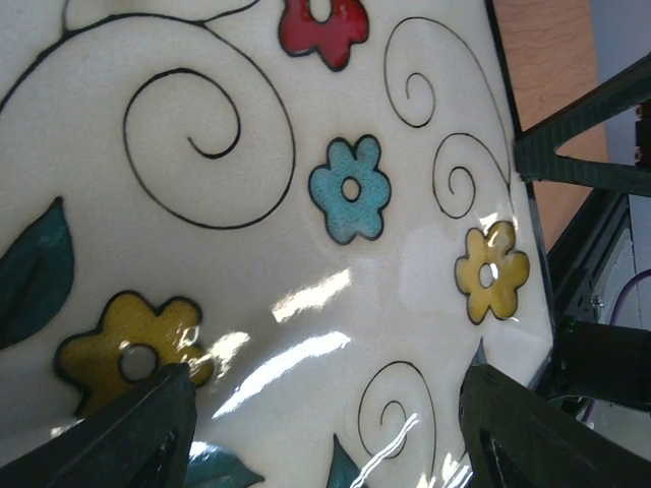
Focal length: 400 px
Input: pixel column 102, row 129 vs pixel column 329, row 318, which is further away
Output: pixel column 329, row 318
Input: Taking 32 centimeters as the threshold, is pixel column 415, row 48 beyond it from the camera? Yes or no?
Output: no
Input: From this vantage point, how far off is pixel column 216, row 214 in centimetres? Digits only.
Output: 10.2
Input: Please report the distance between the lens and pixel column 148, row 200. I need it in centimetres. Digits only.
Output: 9.2
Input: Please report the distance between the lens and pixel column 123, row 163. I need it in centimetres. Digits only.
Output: 8.8
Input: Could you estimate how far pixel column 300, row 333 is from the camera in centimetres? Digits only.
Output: 11.9
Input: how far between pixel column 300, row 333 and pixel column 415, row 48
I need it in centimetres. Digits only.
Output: 11.9
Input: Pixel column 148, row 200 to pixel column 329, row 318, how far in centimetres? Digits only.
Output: 6.4
